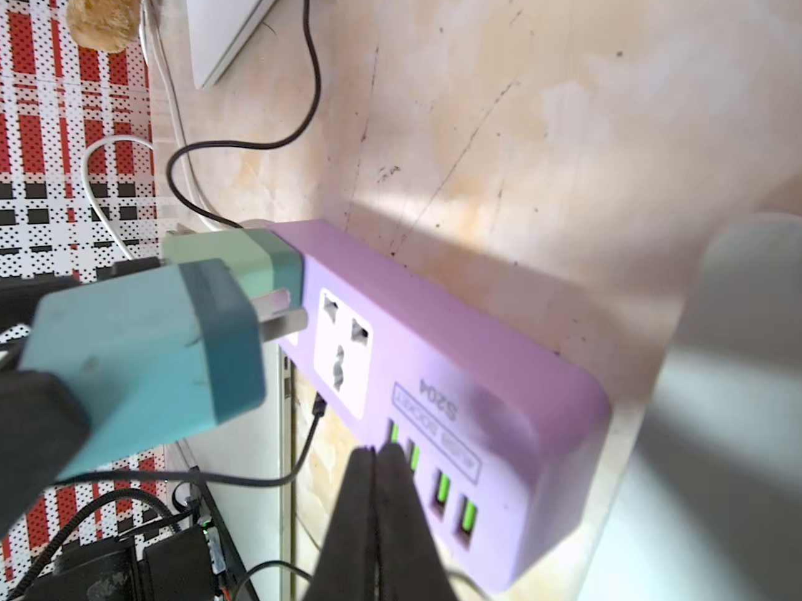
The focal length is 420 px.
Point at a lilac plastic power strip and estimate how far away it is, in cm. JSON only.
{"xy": [496, 416], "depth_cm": 9.8}
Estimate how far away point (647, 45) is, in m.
0.095
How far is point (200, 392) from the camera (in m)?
0.092
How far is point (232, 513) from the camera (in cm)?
35.3
